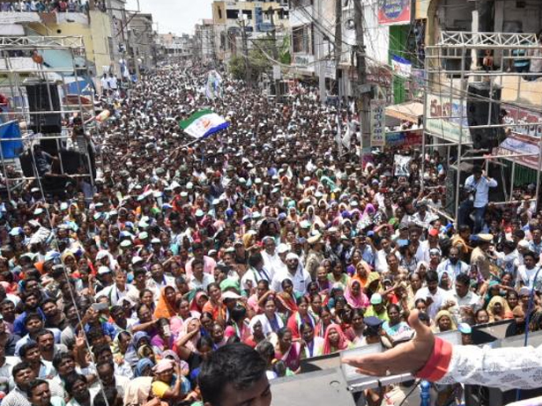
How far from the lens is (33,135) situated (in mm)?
13805

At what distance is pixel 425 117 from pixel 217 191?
17.0 feet

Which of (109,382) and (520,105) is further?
(520,105)

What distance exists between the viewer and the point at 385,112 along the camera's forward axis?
17.6 metres

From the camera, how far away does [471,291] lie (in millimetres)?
7300

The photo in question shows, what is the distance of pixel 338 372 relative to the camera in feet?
9.85

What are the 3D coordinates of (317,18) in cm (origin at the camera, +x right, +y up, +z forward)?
(281, 1100, 3002)

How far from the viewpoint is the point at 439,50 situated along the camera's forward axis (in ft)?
50.8

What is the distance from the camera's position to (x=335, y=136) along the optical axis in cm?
1894

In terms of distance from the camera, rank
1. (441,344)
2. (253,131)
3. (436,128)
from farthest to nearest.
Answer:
(253,131) → (436,128) → (441,344)

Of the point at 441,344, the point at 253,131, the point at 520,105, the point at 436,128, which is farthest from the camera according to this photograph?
the point at 253,131

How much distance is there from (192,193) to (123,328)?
19.4 feet

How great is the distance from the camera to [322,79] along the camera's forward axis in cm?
2519

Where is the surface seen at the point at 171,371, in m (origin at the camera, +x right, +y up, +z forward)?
(-0.95, -1.62, 5.37)

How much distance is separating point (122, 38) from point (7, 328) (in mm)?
52889

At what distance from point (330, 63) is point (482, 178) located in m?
21.4

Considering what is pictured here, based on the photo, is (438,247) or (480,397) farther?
(438,247)

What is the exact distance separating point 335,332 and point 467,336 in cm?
233

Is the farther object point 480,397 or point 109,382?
point 109,382

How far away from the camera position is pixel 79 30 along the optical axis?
40.3 m

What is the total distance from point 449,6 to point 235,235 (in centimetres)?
1088

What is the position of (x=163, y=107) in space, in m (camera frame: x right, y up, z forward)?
(-5.98, 5.52, 29.88)

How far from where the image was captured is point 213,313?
6.76 m
